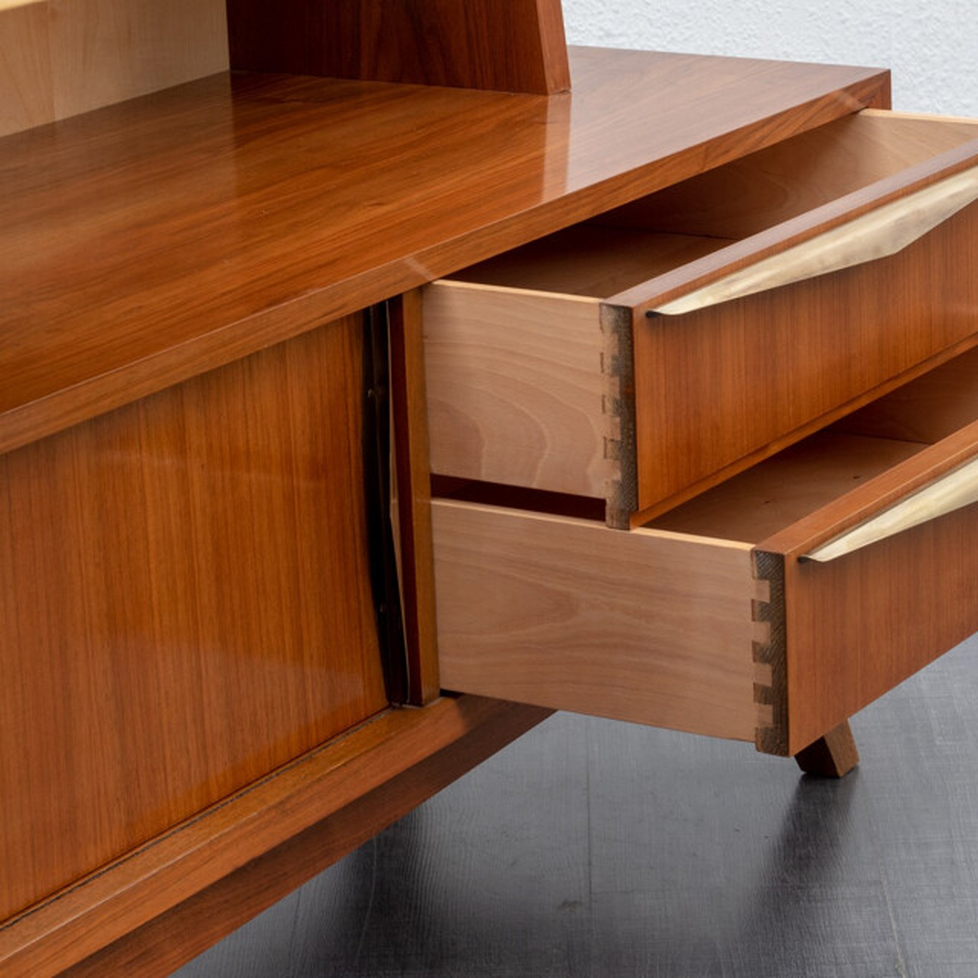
The estimated length of the dovetail joint located at column 770, row 654 is 0.14m.
The real width of the dovetail joint located at column 770, row 654 is roughly 0.02m.
The direct distance between the open drawer located at column 818, row 549 and the dovetail joint located at column 770, row 654 works out to 0.08m.
